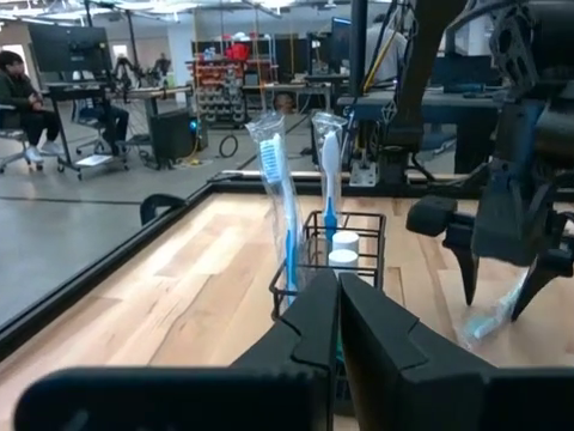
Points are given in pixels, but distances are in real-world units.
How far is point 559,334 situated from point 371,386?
0.396m

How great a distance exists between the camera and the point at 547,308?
0.407 meters

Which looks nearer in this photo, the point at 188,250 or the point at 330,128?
the point at 330,128

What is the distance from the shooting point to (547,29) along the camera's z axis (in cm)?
26.3

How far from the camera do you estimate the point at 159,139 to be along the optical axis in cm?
379.7

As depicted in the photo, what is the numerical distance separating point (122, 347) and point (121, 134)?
4010 mm

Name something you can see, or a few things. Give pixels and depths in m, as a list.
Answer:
- seated person [20, 96]: 3.525 m

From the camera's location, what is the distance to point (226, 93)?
4342mm

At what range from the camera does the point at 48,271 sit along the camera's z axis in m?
2.265

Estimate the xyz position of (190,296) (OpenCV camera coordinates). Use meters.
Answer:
(-0.113, 0.095, 0.461)

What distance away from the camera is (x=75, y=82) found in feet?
11.994

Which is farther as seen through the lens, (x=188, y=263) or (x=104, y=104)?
(x=104, y=104)

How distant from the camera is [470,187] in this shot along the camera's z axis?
2.421ft

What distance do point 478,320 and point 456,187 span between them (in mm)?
402

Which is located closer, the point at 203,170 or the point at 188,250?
the point at 188,250

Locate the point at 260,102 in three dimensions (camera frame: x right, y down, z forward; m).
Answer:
(-0.302, -1.282, 4.415)

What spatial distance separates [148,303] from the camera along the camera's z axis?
451mm

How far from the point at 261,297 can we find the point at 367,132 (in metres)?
0.442
